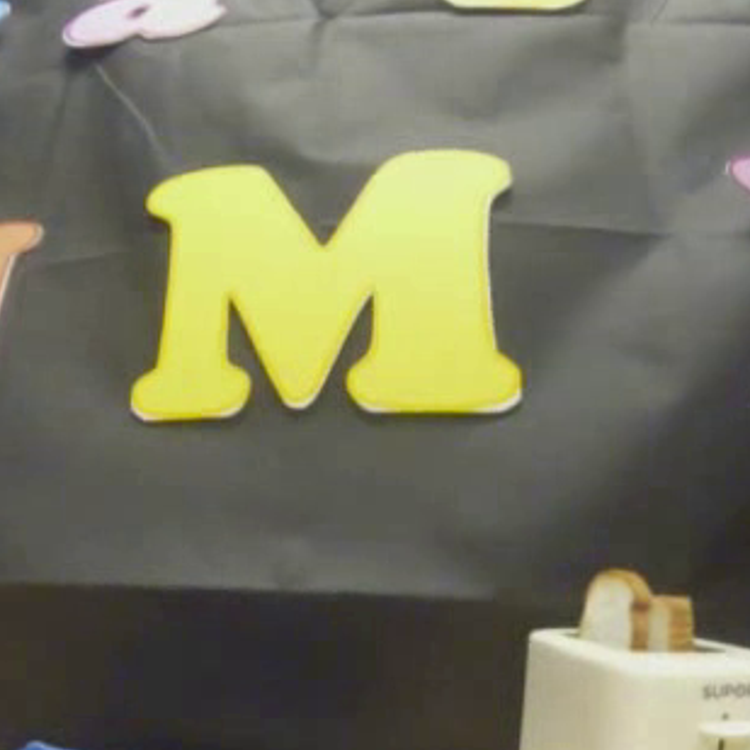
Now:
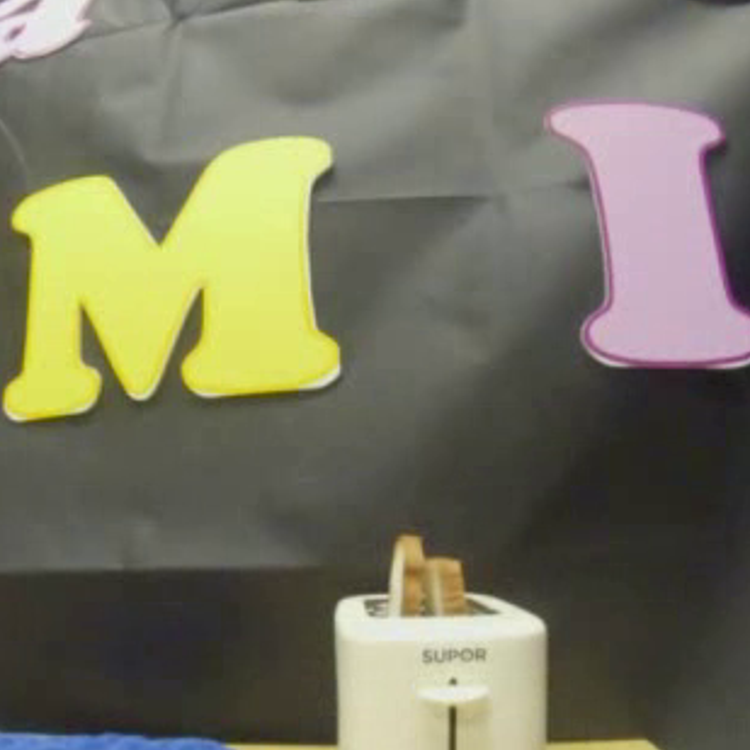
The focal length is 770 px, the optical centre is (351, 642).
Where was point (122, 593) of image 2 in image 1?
[269, 615]
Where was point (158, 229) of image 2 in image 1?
[322, 230]
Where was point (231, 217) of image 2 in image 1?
[404, 226]
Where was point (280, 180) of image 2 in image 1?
[457, 194]
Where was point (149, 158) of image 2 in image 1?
[307, 155]
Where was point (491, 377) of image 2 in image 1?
[674, 416]
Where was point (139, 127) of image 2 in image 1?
[294, 122]
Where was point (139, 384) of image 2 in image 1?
[297, 392]
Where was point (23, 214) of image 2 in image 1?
[160, 199]
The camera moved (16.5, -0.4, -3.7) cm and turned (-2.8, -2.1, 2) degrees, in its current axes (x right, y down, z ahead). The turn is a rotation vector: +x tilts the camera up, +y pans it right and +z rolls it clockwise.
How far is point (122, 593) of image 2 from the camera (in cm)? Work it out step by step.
Same point in image 1: (269, 615)
Lens distortion: too large to triangulate
Depth ≈ 69.3 cm
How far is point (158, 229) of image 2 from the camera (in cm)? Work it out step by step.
Same point in image 1: (322, 230)
Lens distortion: too large to triangulate
Depth ≈ 64.2 cm
